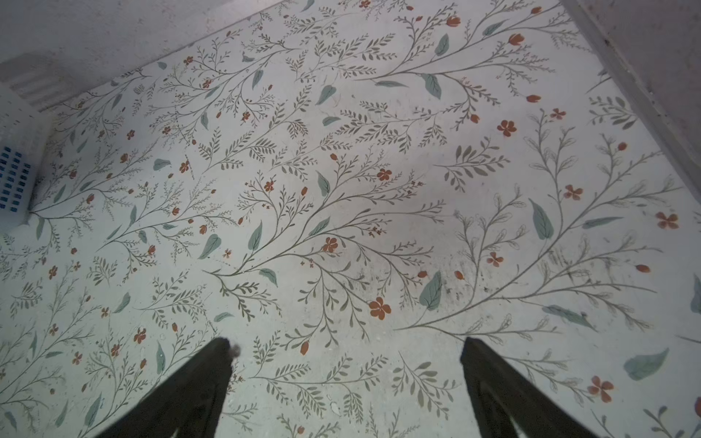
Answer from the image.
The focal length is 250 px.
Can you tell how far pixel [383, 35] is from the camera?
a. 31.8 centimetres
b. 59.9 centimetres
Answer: a.
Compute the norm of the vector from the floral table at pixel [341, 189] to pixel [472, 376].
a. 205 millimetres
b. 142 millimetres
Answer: a.
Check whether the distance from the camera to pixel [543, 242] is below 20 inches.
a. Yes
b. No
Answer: a.
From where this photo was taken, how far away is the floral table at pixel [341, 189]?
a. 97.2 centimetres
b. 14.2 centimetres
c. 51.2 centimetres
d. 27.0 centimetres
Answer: d.
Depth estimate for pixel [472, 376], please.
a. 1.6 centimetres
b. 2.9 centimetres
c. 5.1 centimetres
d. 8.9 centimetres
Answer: d.
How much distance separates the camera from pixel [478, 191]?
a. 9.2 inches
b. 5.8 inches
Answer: a.
